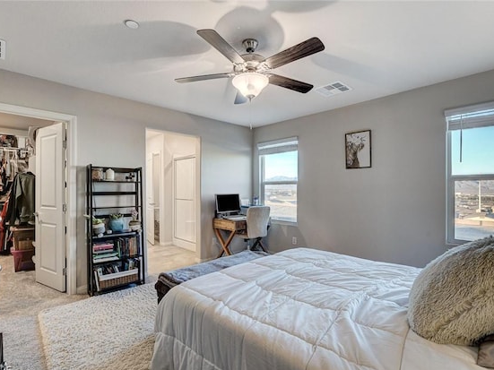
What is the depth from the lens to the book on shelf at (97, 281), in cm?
305.9
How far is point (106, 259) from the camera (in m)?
3.169
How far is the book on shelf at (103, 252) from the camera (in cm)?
320.8
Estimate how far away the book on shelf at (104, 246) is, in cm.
320.6
